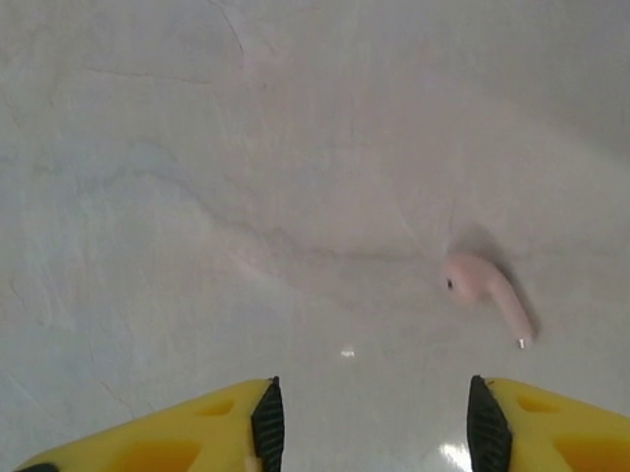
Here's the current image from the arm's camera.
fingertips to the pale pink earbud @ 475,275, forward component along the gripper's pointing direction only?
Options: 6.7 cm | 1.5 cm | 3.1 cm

6.7 cm

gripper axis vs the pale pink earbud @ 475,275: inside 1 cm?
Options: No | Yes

No

